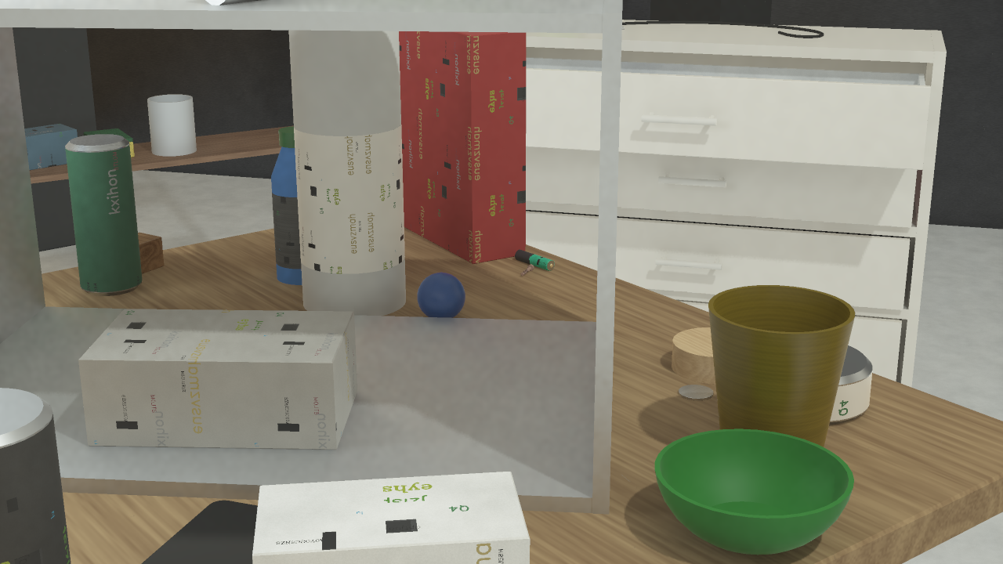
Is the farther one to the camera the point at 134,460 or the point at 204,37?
the point at 204,37

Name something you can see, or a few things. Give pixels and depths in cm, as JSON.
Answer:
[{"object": "ball", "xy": [441, 295], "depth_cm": 108.5}, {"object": "cup", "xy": [778, 363], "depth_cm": 80.5}]

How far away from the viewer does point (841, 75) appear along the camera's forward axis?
2.142m

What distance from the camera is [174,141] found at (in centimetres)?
222.2

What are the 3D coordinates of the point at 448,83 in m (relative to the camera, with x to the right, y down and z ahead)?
(-0.049, -0.183, 1.233)

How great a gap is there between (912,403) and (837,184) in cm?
125.1

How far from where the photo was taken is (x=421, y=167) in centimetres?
131.0

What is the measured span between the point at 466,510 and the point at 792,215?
1635 mm

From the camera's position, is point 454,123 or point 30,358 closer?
point 30,358

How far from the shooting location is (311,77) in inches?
41.42

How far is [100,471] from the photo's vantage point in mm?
826

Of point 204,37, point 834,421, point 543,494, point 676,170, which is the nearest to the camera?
point 543,494

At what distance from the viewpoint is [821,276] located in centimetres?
220.2

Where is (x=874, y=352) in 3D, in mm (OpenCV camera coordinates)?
(619, 117, 2218)

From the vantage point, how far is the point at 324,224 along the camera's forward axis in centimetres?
108.8

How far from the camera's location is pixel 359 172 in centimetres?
107.2

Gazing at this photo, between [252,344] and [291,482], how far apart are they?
4.03 inches

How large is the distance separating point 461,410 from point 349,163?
0.258 metres
